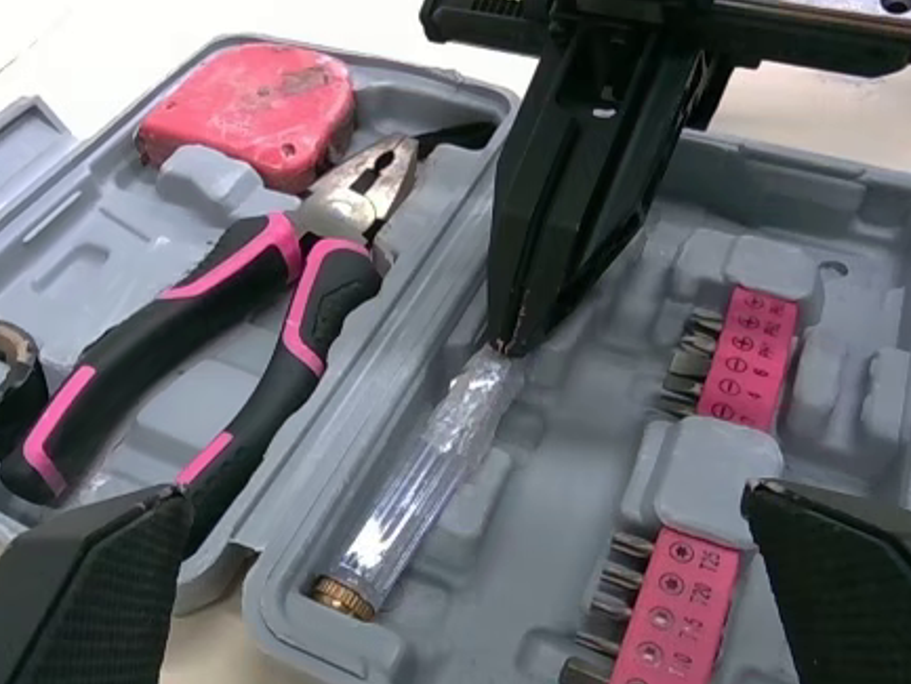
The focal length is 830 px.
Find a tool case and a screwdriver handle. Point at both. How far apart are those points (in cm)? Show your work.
Tool case: pixel (867, 247), depth ≈ 23.7 cm
Screwdriver handle: pixel (251, 264), depth ≈ 22.1 cm
Offset across the image ≈ 17.6 cm
Depth offset = 23.7 - 22.1 = 1.6 cm
Distance = sqrt(offset across the image^2 + depth offset^2) = sqrt(17.6^2 + 1.6^2) = 17.7 cm
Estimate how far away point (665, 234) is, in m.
0.241
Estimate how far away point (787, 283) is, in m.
0.209
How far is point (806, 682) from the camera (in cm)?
8.8
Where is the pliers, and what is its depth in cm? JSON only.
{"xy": [316, 247], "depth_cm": 22.4}
